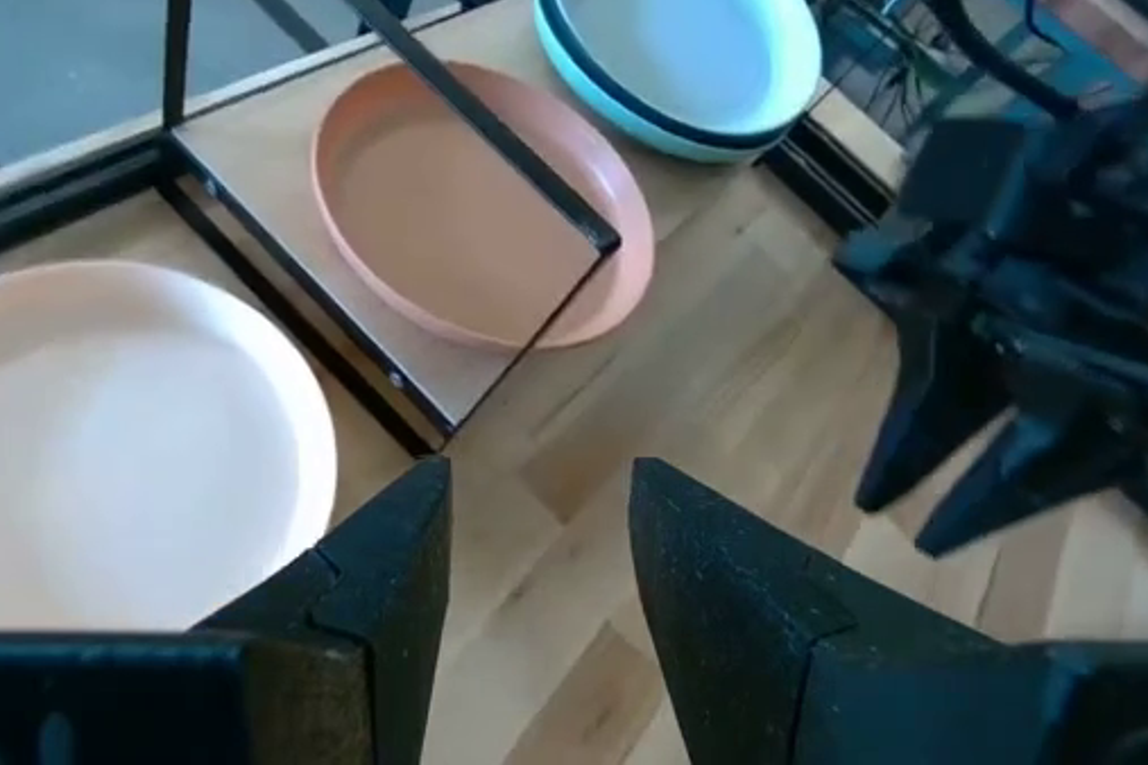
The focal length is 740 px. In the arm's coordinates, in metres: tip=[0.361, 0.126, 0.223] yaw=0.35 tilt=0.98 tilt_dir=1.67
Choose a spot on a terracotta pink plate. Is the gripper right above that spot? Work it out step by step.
Terracotta pink plate: at (458, 243)
Spot straight below the gripper: (311, 715)
Gap right in the image ≈ 0.040 m
Gap up in the image ≈ 0.220 m
Image right, in the arm's axes = (cos(yaw), sin(yaw)) = (cos(0.35), sin(0.35)) = (0.939, 0.343)
Image up, in the arm's axes = (-sin(yaw), cos(yaw)) = (-0.343, 0.939)
Move = gap right × image right + gap up × image up = 0.040 × (0.939, 0.343) + 0.220 × (-0.343, 0.939) = (-0.038, 0.220) m
Target = tip + move = (0.361, 0.126) + (-0.038, 0.220) = (0.323, 0.346) m
Length of the move = √((-0.038)² + 0.220²) = 0.223 m
Lined up (within 0.02 m)? 0.223 ≥ 0.02, so no
